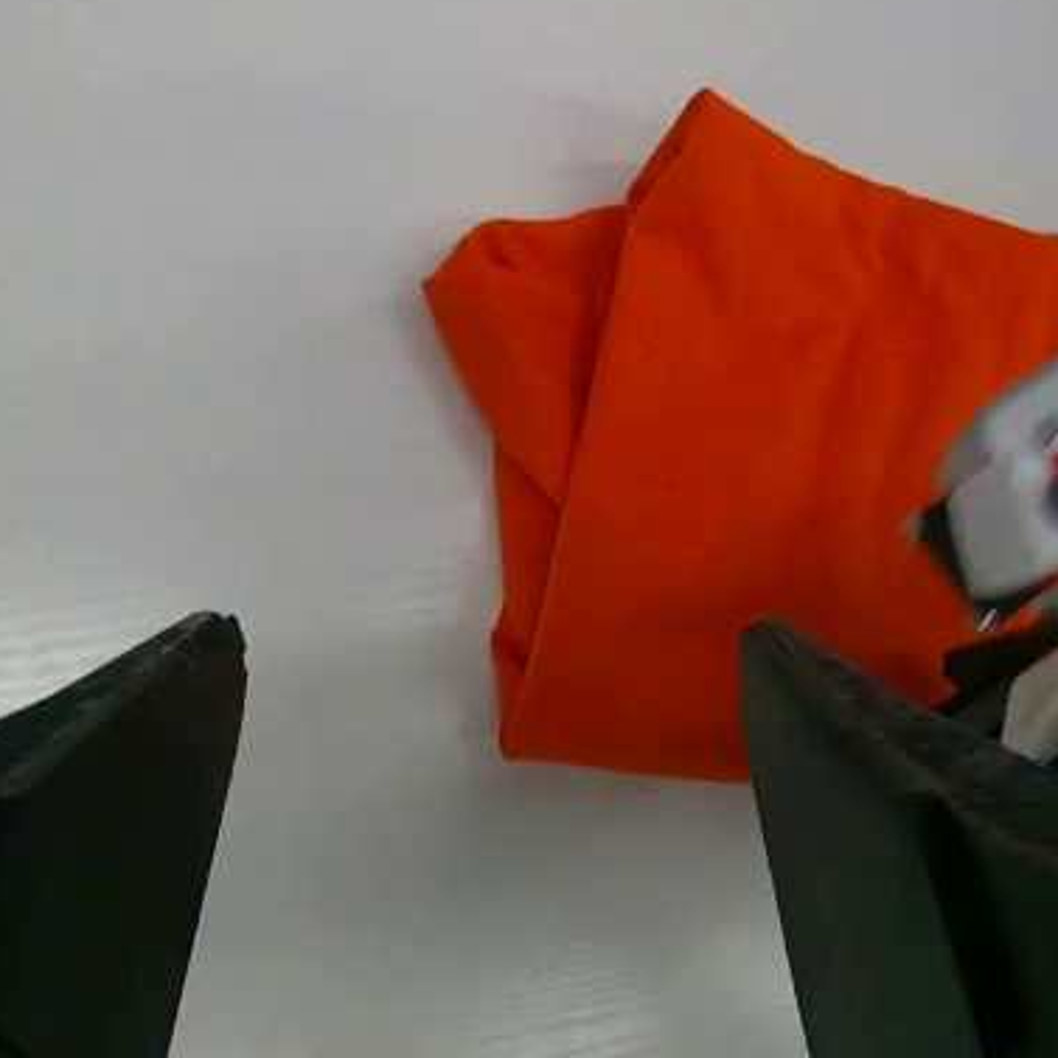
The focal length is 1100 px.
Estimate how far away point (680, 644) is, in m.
0.34
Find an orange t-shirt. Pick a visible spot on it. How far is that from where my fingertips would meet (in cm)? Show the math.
Where the fingertips would meet: pixel (489, 632), depth ≈ 14.9 cm
Orange t-shirt: pixel (750, 498), depth ≈ 34.7 cm
Ahead = object depth − fingertip depth = 34.7 − 14.9 = 19.8 cm
Right of the fingertips ≈ 7.5 cm
Down from the fingertips ≈ -2.1 cm
Straight-line distance = √(ahead² + right² + down²) = √(19.8² + 7.5² + (-2.1)²) = 21.3 cm
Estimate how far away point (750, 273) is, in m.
0.36
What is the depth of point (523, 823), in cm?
34.1
